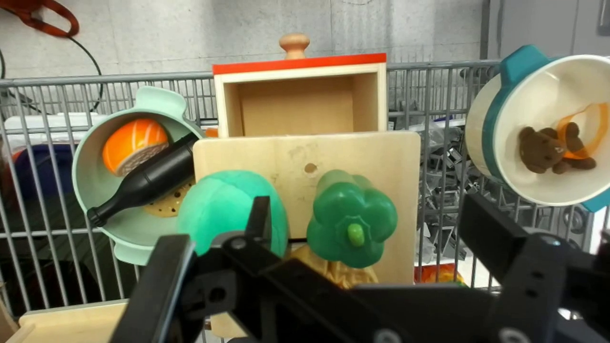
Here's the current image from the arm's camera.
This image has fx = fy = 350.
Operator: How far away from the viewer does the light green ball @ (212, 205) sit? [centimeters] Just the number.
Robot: 17.9
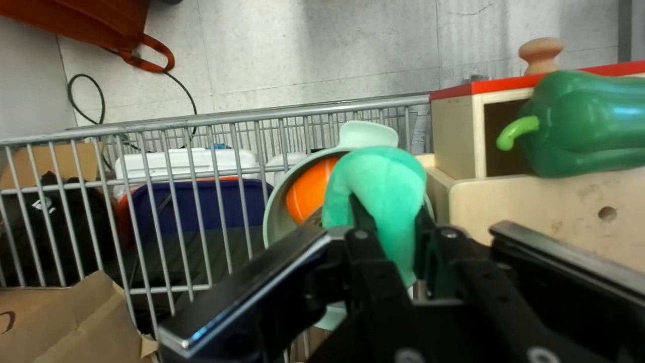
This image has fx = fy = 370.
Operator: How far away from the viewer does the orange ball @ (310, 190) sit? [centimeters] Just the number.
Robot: 26.3
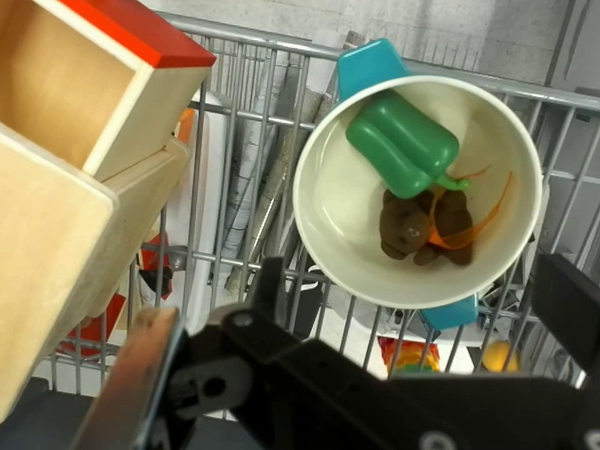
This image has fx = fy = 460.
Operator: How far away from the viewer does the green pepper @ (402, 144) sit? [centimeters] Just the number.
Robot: 23.9
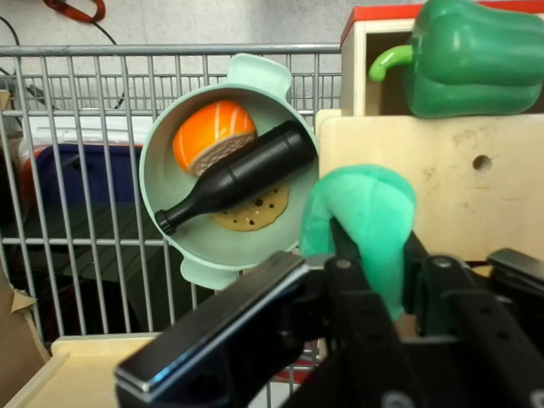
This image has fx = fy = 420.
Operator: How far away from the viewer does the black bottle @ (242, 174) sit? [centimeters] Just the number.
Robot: 26.1
